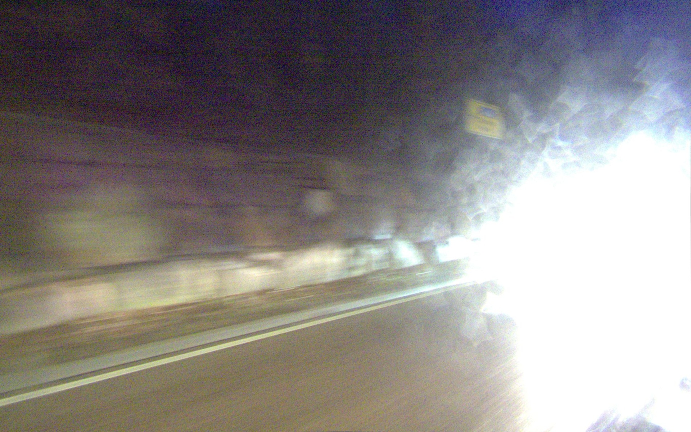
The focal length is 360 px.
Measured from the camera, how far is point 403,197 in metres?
8.33

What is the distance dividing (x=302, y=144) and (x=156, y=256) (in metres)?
6.51

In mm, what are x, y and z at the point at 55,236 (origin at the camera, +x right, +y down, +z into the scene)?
(-3335, 276, 4179)

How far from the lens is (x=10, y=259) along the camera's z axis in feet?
12.6

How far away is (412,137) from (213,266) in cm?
1098

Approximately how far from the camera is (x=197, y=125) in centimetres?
915

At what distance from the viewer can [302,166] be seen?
661 centimetres

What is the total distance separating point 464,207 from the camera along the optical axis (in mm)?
9874

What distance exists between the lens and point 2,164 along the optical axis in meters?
3.90

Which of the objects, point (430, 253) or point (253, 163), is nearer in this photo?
point (253, 163)

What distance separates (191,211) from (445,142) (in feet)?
46.5

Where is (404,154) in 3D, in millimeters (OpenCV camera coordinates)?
(2503, -2172, 14125)

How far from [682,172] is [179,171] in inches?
2204

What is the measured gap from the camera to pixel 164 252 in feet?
16.4

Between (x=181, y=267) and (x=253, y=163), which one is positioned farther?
(x=253, y=163)

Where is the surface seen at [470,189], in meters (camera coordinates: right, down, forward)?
(3.67, -0.60, 10.12)

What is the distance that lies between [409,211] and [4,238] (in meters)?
6.97

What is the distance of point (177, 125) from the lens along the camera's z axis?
29.1 ft

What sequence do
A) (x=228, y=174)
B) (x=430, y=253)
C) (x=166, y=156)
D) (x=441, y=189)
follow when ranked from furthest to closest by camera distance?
1. (x=441, y=189)
2. (x=430, y=253)
3. (x=228, y=174)
4. (x=166, y=156)

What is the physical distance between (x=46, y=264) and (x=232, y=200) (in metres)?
2.46

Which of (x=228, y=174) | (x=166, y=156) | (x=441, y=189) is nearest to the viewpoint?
(x=166, y=156)

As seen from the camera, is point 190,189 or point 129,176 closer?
point 129,176

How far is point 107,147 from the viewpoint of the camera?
462 centimetres
